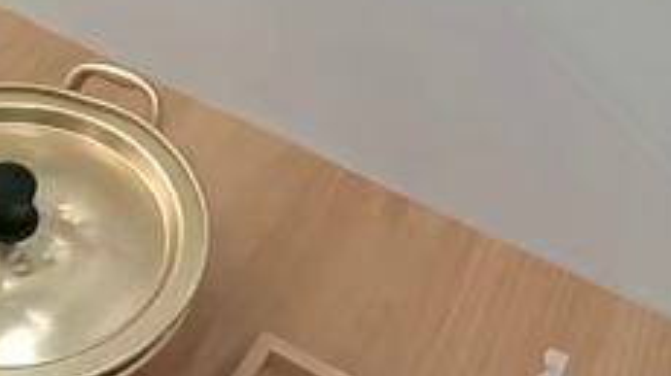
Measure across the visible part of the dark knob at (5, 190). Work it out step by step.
True span ≈ 3.4 cm
Endpoints: (5, 161), (5, 243)
Span in the image = 243 − 161 = 82 px
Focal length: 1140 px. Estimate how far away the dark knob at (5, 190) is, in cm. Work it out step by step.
Distance from the camera = focal length × true span / span in the image = 1140 × 3.4 / 82 = 47.3 cm
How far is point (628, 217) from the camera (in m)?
0.585
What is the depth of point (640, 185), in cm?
57.1
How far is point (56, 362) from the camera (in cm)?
43.6
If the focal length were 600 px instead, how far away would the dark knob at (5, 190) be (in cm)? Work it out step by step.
Distance from the camera = focal length × true span / span in the image = 600 × 3.4 / 82 = 24.9 cm
